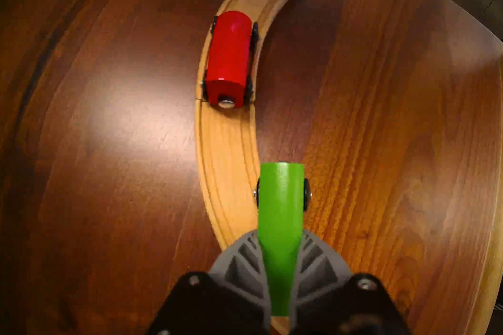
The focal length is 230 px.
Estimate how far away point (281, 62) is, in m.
0.178
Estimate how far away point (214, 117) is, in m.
0.149
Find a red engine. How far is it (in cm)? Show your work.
Pixel: (232, 46)
Opposite edges: (208, 57), (250, 61)
Apparent size = √((250 − 208)² + (61 − 57)²) = 42 px
Actual size ≈ 2.3 cm
Depth = focal length × actual size / apparent size = 230 × 2.3 / 42 = 12.6 cm
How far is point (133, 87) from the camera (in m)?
0.151
